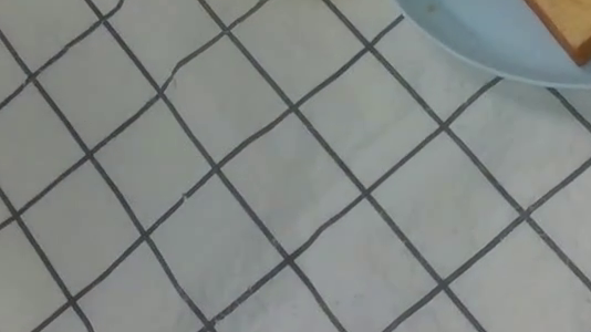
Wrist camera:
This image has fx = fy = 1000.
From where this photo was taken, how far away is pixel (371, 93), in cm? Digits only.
39.6
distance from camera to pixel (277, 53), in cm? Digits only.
41.5
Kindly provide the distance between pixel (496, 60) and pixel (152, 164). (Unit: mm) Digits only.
146
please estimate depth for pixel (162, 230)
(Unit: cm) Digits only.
40.6
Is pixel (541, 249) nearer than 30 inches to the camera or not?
Yes
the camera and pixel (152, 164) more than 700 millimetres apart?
No
